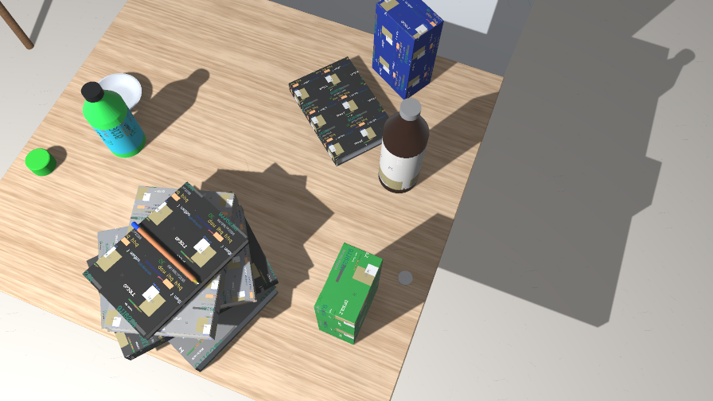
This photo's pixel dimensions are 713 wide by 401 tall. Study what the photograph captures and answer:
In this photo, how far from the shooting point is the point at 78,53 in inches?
82.38

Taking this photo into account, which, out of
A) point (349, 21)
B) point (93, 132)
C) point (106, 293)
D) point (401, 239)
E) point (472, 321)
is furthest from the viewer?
point (472, 321)

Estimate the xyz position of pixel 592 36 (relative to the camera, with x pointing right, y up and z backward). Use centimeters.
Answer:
(86.7, 60.4, -215.7)

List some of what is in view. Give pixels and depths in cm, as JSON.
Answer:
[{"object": "book", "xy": [152, 274], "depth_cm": 81.1}, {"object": "pen", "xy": [164, 252], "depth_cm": 81.6}, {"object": "box", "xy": [348, 293], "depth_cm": 78.0}, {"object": "cylinder", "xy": [40, 161], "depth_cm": 99.8}]

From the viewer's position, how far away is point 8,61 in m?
2.075

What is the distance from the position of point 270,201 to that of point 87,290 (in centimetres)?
32.5

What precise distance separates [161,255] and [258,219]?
205 millimetres

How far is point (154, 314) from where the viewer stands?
2.588 ft

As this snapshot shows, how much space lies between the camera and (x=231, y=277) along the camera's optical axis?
862mm

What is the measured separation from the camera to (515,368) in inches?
66.24

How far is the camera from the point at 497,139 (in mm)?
1979

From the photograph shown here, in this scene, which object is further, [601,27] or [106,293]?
[601,27]

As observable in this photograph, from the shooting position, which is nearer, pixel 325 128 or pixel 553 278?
pixel 325 128

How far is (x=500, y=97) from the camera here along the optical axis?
2.046m

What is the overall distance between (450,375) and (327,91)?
0.979 meters

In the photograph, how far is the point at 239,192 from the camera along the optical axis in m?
1.009

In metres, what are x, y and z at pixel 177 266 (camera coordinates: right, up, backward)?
(-0.248, -0.091, -0.809)

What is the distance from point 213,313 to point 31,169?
449 millimetres
